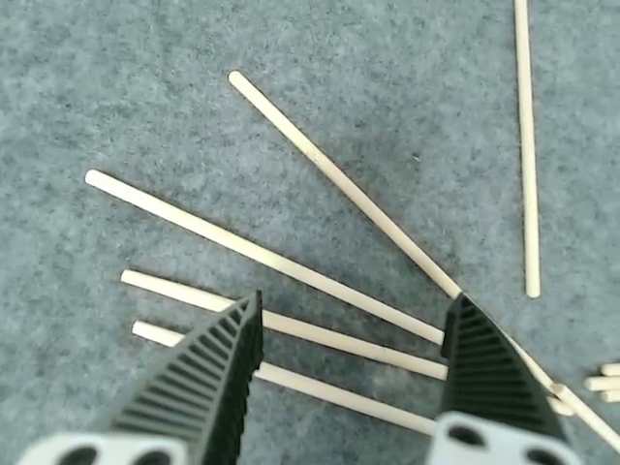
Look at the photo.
Prompt: Could you check if pixel (212, 44) is closer to the camera than 40 centimetres?
Response: Yes

Prompt: Could you check if pixel (524, 75) is closer to the camera than 9 centimetres?
Response: No

Prompt: Could you check if pixel (475, 345) is closer to the camera than 20 centimetres?
Response: Yes

Prompt: Could you check if pixel (241, 248) is closer to the camera than 30 centimetres?
Response: Yes

Prompt: Could you check if pixel (206, 449) is closer to the camera than 10 centimetres?
Response: Yes

Prompt: Could you check if pixel (17, 400) is closer to the camera than 9.3 centimetres?
Response: No

